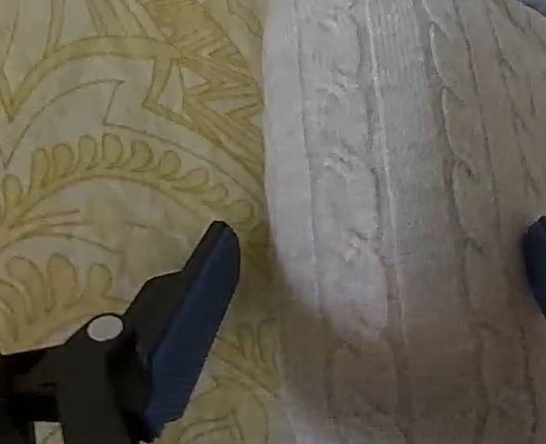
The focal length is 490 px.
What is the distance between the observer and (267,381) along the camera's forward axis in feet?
0.423

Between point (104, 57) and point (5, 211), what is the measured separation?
0.049 metres

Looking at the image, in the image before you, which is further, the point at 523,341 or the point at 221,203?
the point at 221,203

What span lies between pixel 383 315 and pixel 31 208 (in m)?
0.083

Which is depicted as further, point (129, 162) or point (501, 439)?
point (129, 162)

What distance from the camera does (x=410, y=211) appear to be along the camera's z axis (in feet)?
0.358

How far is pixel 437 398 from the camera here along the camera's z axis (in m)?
0.102

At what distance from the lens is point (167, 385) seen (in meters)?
0.080

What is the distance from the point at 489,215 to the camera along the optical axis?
4.48 inches

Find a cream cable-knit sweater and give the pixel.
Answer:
(410, 143)

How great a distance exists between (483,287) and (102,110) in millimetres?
104

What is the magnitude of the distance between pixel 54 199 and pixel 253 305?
58 mm

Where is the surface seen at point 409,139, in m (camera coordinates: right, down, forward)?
(0.032, -0.020, 0.113)

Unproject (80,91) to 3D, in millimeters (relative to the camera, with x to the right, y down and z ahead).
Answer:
(-51, -30, 117)

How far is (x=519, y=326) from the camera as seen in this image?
0.354 feet

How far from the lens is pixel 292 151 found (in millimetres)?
117

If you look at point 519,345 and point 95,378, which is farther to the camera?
point 519,345

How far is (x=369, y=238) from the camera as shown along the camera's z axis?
0.107 m
